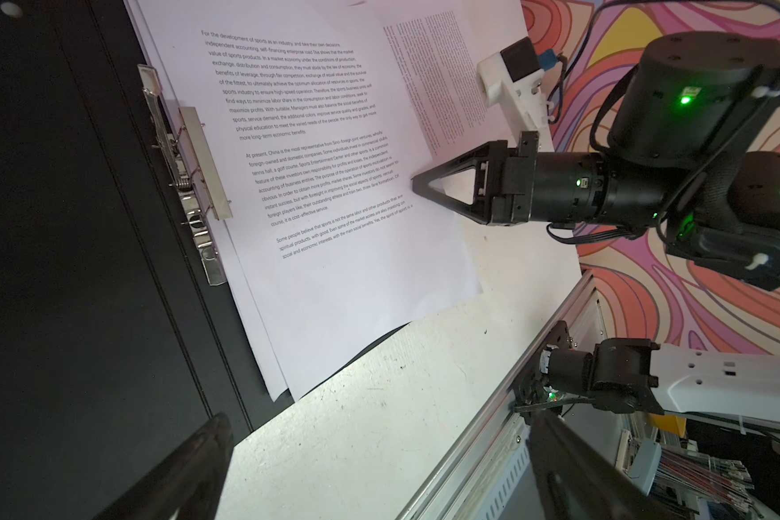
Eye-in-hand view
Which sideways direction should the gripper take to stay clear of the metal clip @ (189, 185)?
right

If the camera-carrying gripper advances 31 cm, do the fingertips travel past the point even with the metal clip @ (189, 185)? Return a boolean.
true

